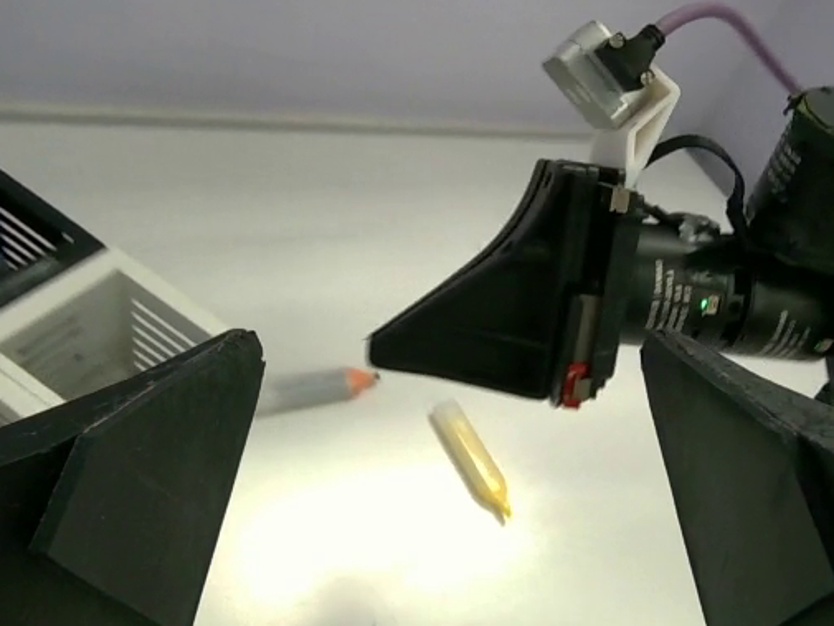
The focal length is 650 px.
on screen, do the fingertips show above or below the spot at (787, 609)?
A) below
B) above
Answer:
B
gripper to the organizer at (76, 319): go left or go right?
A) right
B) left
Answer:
B
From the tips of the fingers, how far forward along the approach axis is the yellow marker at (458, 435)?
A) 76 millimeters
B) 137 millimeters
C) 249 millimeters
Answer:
B
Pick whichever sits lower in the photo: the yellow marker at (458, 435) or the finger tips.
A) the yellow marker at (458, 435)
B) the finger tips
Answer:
A
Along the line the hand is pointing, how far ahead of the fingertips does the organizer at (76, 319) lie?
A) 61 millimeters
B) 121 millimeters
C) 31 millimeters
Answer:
B
